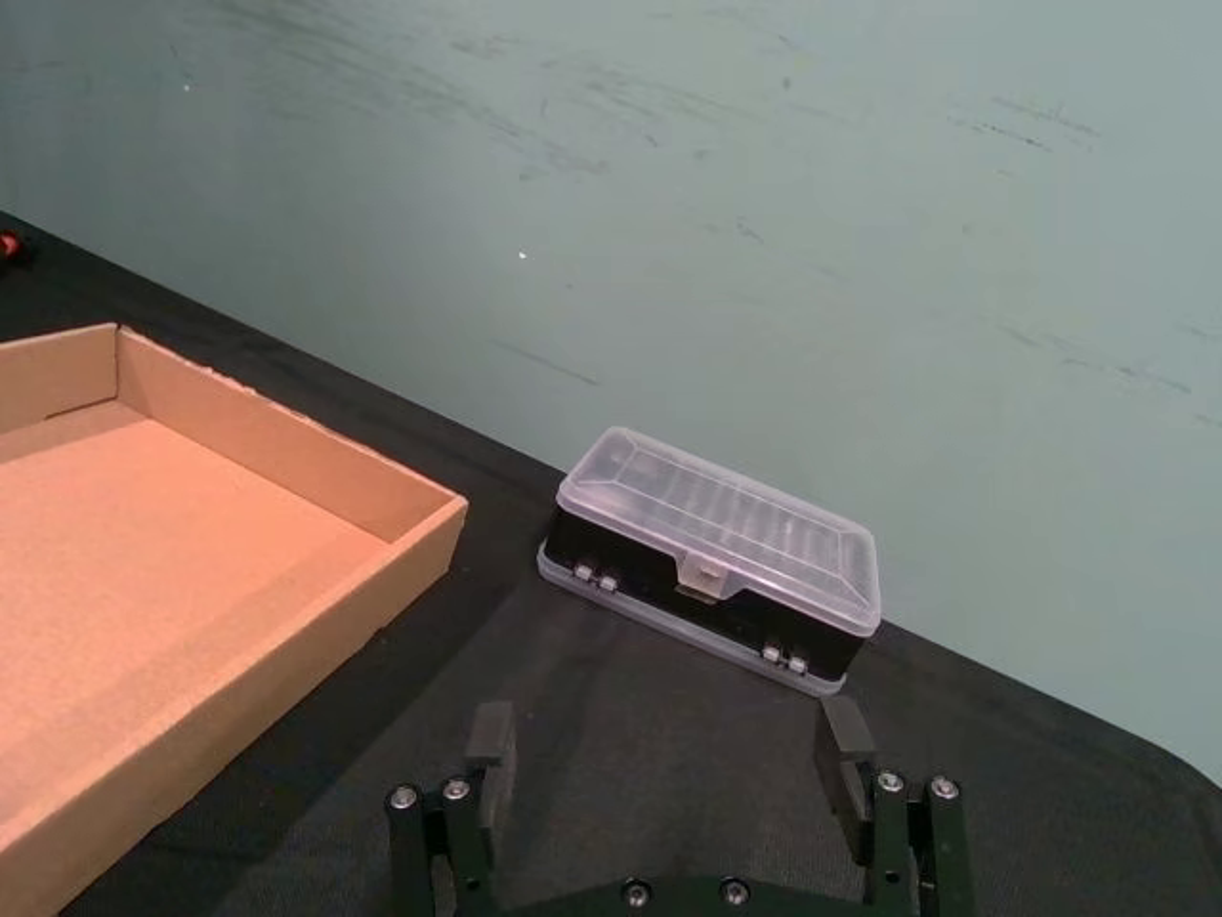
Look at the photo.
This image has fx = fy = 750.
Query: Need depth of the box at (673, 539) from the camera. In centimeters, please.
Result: Around 33.6 centimeters.
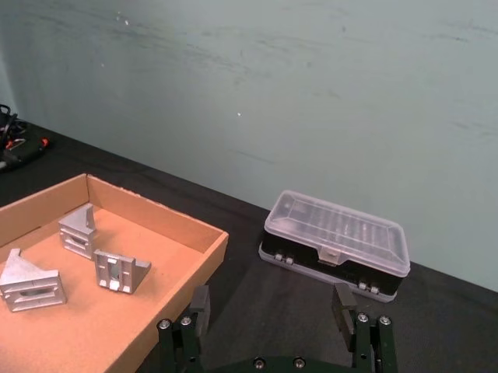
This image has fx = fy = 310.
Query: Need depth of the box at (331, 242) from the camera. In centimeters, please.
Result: Around 32.5 centimeters.
